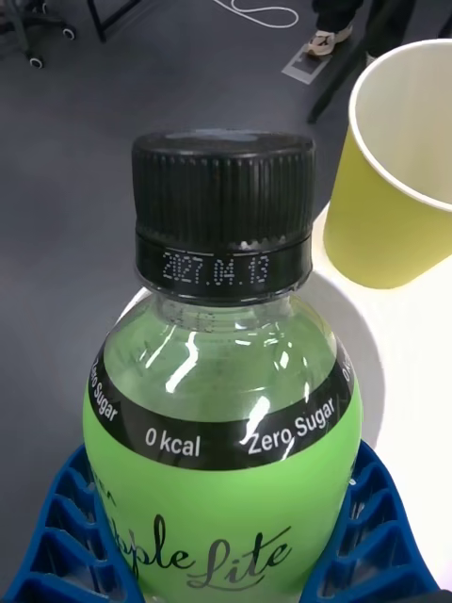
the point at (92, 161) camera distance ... 1.58 m
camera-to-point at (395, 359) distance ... 0.50 m
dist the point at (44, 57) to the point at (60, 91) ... 0.26 m
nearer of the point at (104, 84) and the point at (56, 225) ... the point at (56, 225)
